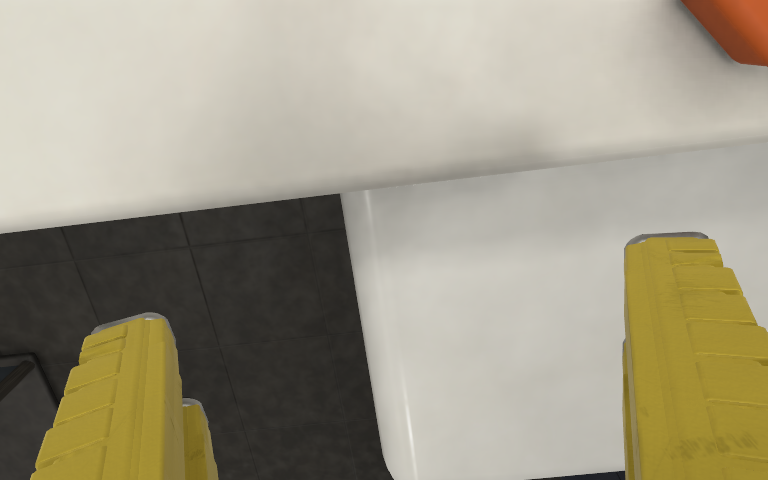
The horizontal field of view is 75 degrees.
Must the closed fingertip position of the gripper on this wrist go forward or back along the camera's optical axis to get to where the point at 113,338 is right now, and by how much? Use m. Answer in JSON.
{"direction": "back", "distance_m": 0.018}

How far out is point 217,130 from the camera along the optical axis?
8.62 inches

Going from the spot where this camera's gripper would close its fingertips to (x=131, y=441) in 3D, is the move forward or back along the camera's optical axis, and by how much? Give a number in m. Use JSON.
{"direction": "back", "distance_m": 0.053}

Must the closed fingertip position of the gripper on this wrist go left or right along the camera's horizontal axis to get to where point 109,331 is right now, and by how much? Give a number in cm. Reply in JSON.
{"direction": "left", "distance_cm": 7.6}

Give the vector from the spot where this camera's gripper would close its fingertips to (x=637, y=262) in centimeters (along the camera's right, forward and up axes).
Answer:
(5.5, -2.5, 2.3)

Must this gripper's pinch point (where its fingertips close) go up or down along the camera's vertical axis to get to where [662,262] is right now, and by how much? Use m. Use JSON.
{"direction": "up", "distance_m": 0.023}

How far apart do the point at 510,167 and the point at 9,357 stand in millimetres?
1597

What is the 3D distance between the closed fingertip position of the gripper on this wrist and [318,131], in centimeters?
11.2

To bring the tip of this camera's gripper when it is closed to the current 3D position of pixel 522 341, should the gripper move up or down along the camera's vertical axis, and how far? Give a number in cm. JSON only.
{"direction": "down", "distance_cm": 4.4}

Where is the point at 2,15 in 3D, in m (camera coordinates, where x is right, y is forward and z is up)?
(-0.153, 0.201, 0.090)

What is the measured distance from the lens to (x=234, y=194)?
0.761 feet

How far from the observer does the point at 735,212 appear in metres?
0.32

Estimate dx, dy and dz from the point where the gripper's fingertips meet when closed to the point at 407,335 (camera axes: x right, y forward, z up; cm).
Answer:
(1.2, 21.1, -3.9)

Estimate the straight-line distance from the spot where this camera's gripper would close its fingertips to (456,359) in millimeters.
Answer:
232

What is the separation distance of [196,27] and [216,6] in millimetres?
12

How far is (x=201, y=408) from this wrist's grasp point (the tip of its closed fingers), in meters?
0.06

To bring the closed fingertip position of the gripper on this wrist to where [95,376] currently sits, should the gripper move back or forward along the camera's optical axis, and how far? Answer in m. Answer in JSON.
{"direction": "back", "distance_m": 0.033}

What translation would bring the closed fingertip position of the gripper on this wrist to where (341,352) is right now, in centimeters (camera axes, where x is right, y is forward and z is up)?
(-12.2, 123.5, -28.1)

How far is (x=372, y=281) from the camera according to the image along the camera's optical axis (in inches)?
13.48

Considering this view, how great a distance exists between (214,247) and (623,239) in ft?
3.59
